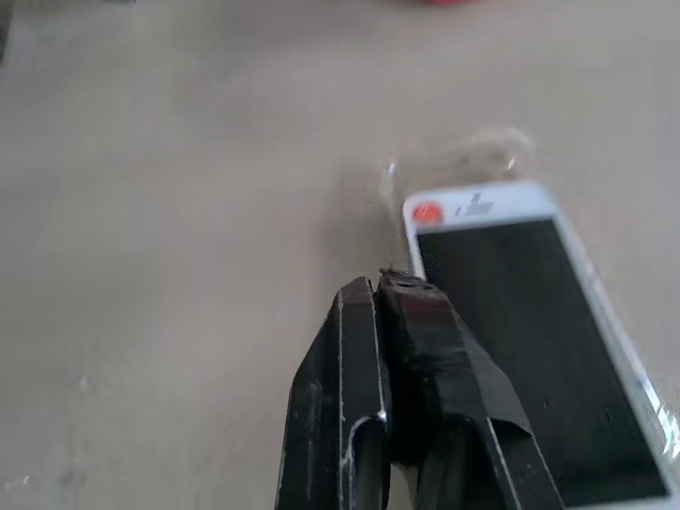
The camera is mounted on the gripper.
- is pixel (562, 188) closer than 300 mm to the camera
(A) No (B) Yes
- (B) Yes
- is pixel (255, 291) closer than 100 mm to the camera
(A) Yes (B) No
- (B) No
- is pixel (282, 226) closer than 210 mm to the camera
(A) No (B) Yes
- (B) Yes
- is pixel (597, 202) closer than 60 mm to the camera
(A) Yes (B) No
- (B) No
- is pixel (418, 262) closer than 60 mm to the camera
(A) No (B) Yes
- (A) No
- is pixel (134, 462) closer than 260 mm to the camera
(A) Yes (B) No
- (A) Yes
